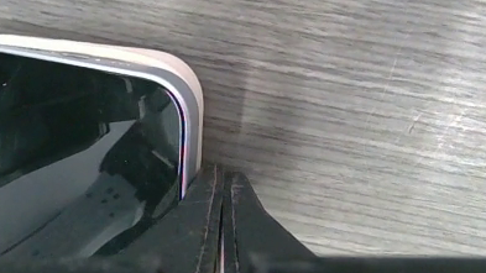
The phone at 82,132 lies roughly 4.5 centimetres from the fingertips.
